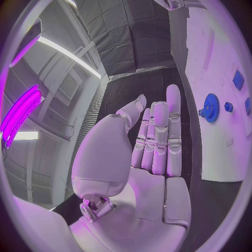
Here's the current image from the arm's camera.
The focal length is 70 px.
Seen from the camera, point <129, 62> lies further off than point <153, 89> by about 18.8 cm.
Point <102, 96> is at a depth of 135.1 cm.
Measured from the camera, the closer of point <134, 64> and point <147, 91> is point <147, 91>.
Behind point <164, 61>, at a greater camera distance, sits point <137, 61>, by 15.8 cm.
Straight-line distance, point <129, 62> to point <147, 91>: 60.0 cm.
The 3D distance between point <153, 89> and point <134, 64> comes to 56.1 cm.
